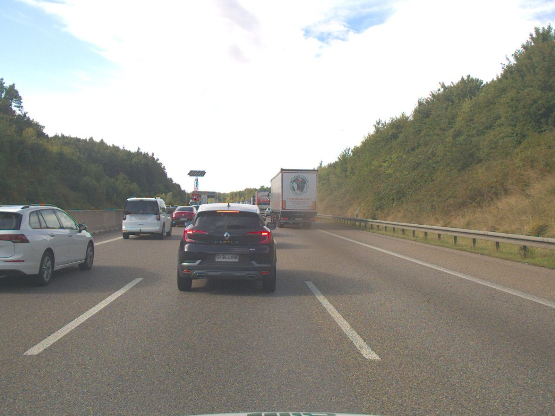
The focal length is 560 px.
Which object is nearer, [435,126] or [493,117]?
[493,117]

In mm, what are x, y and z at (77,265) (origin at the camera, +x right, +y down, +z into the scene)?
(-4410, 1213, 12270)

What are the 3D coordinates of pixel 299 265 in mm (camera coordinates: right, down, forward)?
(590, 1457, 14995)

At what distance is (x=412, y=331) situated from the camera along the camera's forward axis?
704 cm

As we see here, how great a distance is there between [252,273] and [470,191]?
2685 cm

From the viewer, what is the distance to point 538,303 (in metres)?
9.42

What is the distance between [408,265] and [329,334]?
918 centimetres

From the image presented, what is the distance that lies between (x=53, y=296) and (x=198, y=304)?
263 cm

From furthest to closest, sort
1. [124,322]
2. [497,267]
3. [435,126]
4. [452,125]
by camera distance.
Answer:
[435,126] → [452,125] → [497,267] → [124,322]

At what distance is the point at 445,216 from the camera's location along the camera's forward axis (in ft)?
117

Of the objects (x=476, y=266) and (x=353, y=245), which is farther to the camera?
(x=353, y=245)

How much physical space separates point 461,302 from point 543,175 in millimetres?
24154

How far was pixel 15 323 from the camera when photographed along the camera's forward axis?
704 centimetres

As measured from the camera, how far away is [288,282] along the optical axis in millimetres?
11634

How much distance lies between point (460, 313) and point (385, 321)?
1413 millimetres

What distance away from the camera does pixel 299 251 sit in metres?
19.4

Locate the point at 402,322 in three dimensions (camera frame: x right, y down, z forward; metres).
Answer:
(1.67, 1.46, 7.54)

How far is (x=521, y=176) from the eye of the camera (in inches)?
1224

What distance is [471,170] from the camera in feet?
133

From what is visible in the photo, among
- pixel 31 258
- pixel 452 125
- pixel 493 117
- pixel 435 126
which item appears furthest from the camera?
pixel 435 126

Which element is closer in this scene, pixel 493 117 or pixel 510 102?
pixel 510 102

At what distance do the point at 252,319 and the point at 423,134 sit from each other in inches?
2591

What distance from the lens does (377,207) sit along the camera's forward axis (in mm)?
52931
